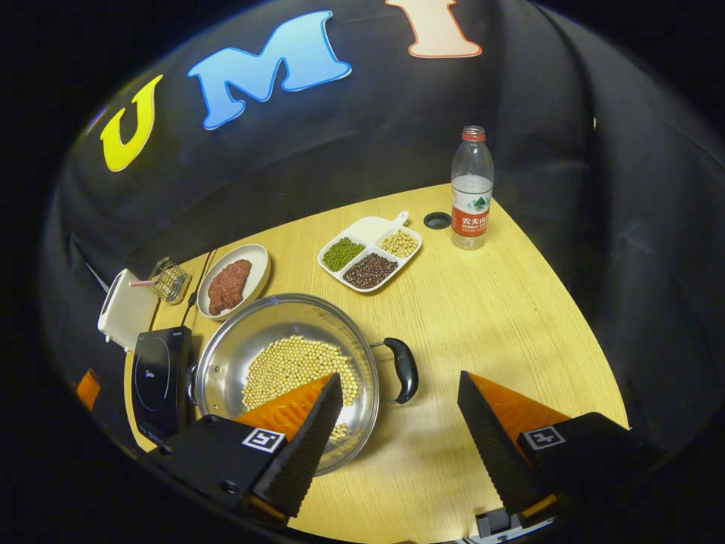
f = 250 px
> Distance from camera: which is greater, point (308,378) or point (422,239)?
Point (422,239)
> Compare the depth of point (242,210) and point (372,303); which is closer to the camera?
Point (372,303)
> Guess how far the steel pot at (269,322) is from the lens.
34.2 cm
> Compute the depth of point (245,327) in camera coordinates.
33.4 cm
